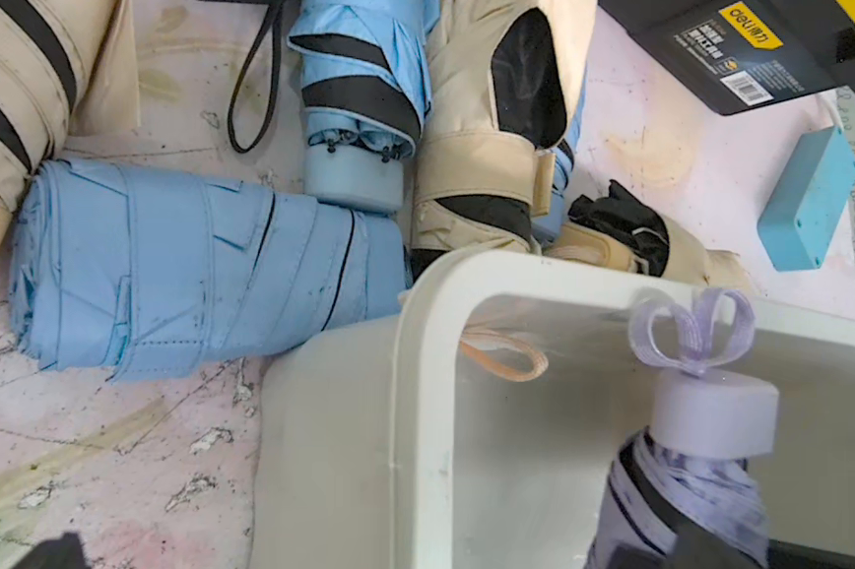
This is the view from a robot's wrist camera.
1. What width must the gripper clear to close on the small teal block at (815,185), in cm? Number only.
6.2
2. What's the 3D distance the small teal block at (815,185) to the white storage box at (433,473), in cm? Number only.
56.3
